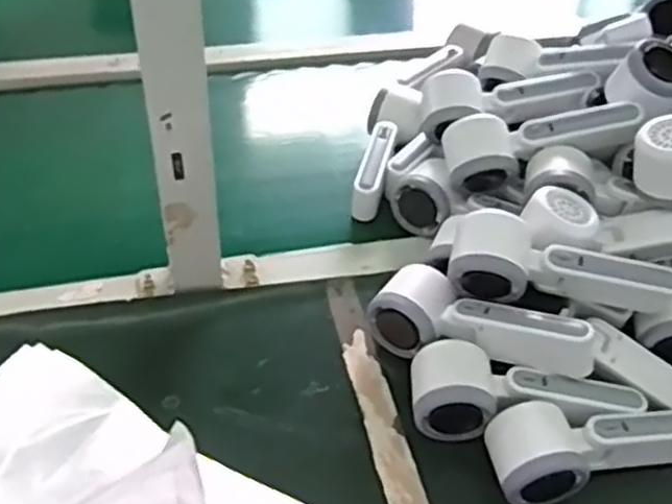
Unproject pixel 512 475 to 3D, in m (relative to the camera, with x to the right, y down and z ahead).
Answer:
(0.117, 0.147, 0.506)

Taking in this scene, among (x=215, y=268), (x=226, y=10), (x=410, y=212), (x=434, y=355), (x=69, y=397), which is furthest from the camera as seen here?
(x=226, y=10)

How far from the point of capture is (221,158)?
0.803m

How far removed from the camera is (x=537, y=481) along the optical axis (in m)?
0.499

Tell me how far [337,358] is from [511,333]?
0.137m

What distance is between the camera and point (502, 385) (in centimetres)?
55.3

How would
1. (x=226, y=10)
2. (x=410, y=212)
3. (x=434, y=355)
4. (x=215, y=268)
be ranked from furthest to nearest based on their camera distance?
(x=226, y=10), (x=410, y=212), (x=215, y=268), (x=434, y=355)

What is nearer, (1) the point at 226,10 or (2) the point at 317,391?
(2) the point at 317,391

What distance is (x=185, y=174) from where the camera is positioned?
1.792ft

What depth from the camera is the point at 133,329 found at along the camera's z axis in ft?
1.924

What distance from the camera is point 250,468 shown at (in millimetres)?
535

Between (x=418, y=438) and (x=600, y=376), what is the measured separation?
14.1 cm

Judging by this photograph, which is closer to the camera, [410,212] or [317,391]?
[317,391]

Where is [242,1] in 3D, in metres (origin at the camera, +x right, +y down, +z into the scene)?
(-0.149, -0.400, 1.233)

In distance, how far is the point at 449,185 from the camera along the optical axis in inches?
26.80

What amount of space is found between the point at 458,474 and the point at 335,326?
15.3 cm

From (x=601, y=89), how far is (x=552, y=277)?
0.728 feet

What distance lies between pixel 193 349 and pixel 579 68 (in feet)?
1.434

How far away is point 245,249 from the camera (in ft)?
2.256

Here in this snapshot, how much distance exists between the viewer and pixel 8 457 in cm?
46.8

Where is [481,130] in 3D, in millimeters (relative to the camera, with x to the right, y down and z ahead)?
(127, -105, 665)

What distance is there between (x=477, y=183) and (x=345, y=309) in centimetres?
16.3
